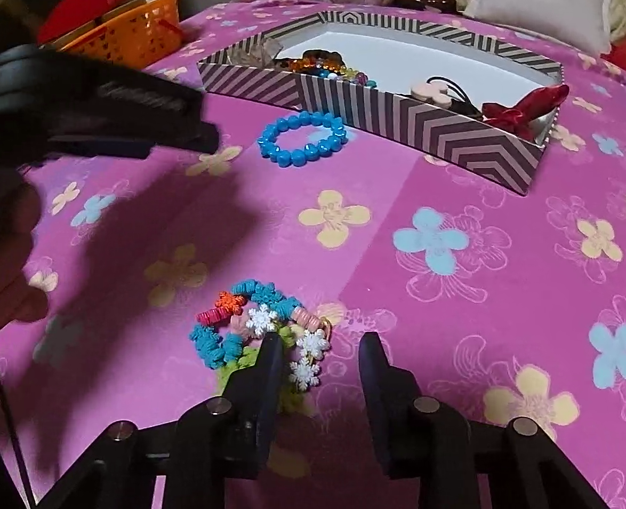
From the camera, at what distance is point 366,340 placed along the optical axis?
10.7cm

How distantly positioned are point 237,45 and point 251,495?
400 millimetres

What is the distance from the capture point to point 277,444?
109mm

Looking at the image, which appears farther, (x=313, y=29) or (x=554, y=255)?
(x=313, y=29)

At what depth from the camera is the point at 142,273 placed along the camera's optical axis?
0.555 ft

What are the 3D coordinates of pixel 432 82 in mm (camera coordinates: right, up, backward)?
(99, 142, -233)

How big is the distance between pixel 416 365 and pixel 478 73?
0.32m

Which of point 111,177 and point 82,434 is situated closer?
point 82,434

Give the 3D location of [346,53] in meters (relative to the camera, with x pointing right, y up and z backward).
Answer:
(0.040, 0.239, -0.337)

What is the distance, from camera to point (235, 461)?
62 millimetres

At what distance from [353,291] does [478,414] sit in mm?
77

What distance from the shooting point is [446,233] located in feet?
0.53

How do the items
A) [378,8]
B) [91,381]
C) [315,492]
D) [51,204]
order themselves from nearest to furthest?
[315,492] < [91,381] < [51,204] < [378,8]

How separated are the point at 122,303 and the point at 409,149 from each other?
203 mm

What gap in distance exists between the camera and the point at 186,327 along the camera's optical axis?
14.5 centimetres

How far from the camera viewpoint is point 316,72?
269 millimetres

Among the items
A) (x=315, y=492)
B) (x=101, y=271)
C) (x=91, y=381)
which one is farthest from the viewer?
(x=101, y=271)

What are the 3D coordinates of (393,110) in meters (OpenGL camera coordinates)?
(0.051, 0.093, -0.193)

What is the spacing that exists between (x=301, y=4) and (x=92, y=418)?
894mm

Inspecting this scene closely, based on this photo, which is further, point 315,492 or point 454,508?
point 315,492

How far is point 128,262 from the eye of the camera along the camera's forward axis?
6.94 inches

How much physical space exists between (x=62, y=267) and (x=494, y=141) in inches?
11.46

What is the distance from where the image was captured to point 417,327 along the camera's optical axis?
0.433 ft
